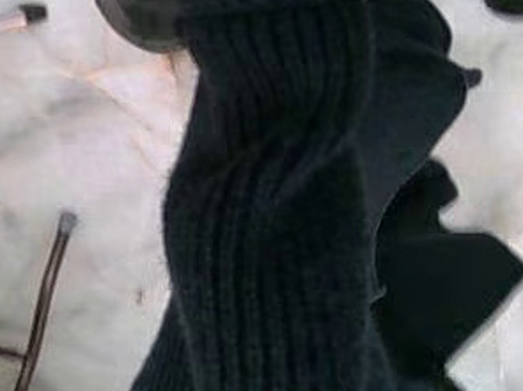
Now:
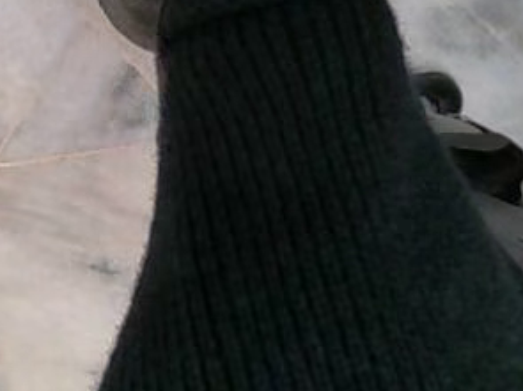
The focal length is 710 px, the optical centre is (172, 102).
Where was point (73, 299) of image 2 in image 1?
hidden
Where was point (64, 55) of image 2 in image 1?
out of view
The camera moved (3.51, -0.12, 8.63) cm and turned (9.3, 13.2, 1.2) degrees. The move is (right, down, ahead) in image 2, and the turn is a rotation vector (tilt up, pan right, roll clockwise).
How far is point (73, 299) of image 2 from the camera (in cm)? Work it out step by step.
Same point in image 1: hidden, so can't triangulate
Depth by eye ≈ 88.2 cm
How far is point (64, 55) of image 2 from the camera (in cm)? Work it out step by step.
Same point in image 1: out of view, so can't triangulate
Depth by eye ≈ 79.1 cm
